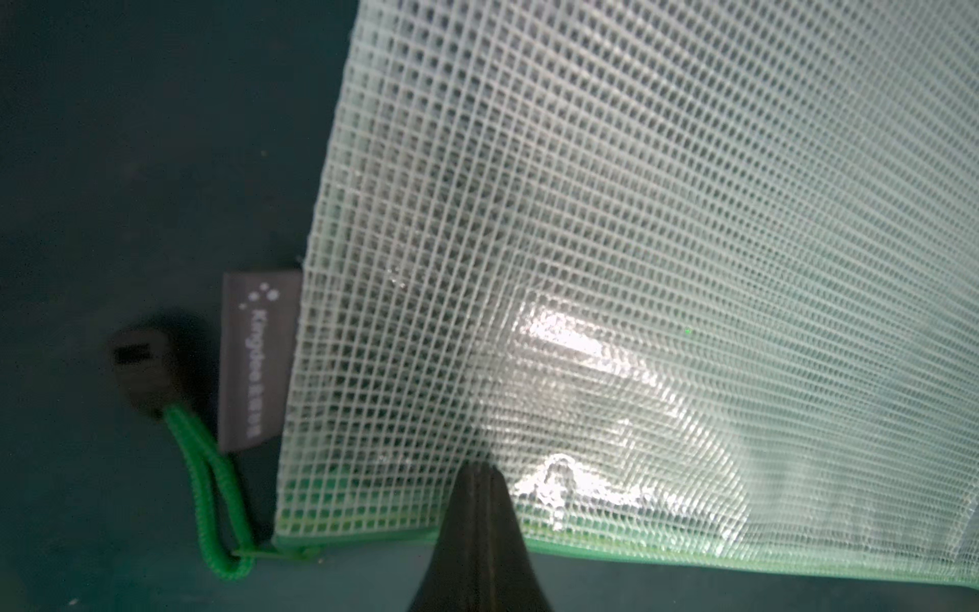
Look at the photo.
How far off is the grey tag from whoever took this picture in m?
0.069 m.
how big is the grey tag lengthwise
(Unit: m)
0.036 m.
